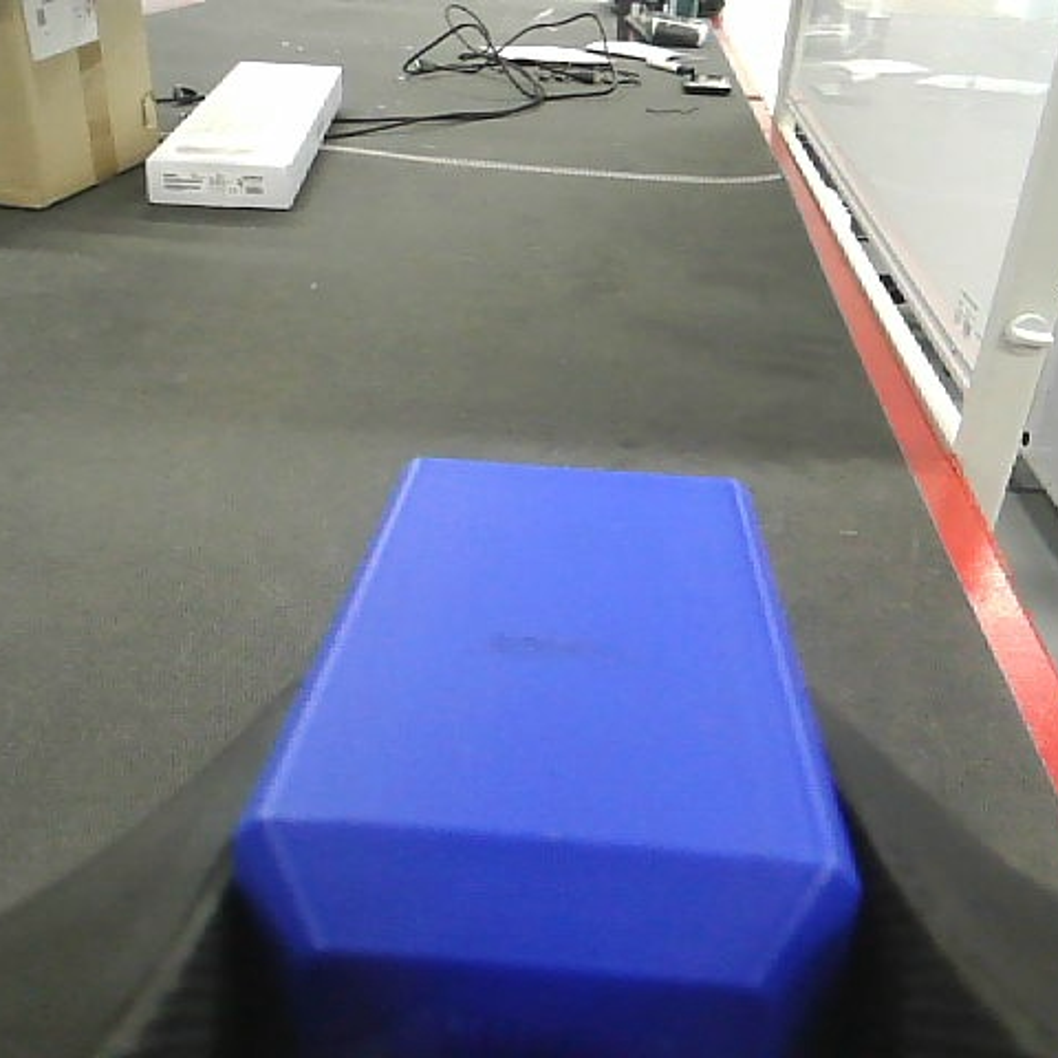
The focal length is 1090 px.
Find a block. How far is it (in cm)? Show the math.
Position in the image: (558, 706)
Endpoints: (270, 758), (825, 758)
Size in pixels = 825 - 270 = 555 px
Physical size ≈ 4.4 cm
Distance = focal length · physical size / size in pixels = 1090 · 4.4 / 555 = 8.6 cm
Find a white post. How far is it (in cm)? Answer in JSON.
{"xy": [1043, 243], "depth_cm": 64.8}
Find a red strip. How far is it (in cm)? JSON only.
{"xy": [953, 508], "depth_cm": 65.8}
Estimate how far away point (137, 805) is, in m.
0.419
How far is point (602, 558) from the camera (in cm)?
11.2
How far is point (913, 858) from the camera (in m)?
0.086
